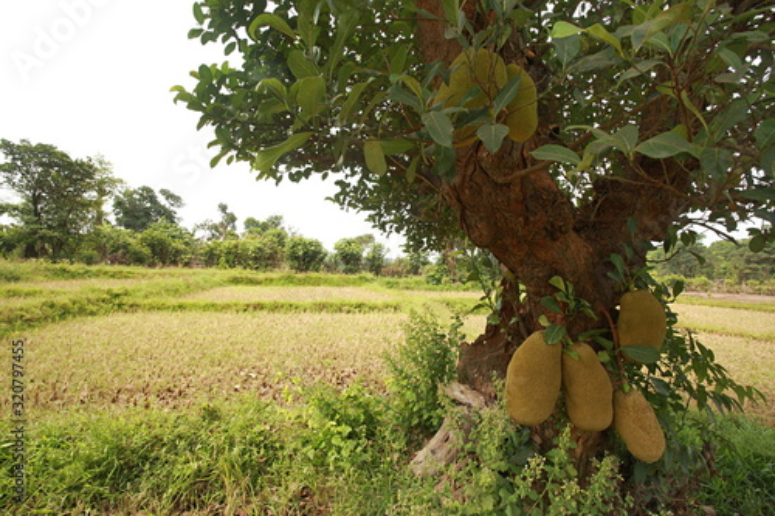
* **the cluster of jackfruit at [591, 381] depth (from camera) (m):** 1.7
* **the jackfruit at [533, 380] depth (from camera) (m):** 1.6
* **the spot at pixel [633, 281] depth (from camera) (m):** 1.9
